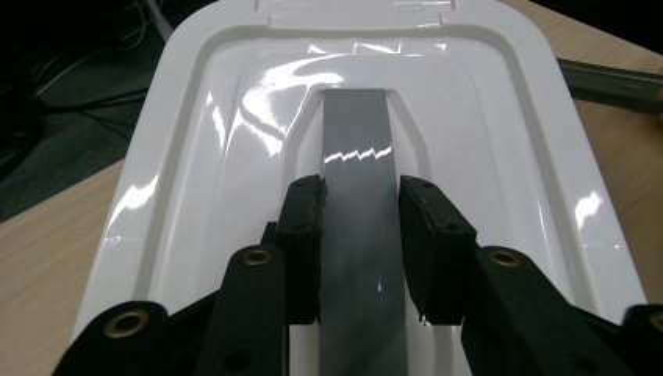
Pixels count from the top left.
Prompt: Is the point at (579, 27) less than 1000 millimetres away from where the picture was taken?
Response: Yes

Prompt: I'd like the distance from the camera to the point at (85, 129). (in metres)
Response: Approximately 1.377 metres

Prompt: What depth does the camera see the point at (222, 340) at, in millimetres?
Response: Approximately 52 millimetres

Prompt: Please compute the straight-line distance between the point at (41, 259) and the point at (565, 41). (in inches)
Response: Approximately 27.6 inches

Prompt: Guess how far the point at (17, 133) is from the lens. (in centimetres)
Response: Approximately 133.3 centimetres

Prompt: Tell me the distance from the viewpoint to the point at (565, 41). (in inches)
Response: Approximately 18.8 inches

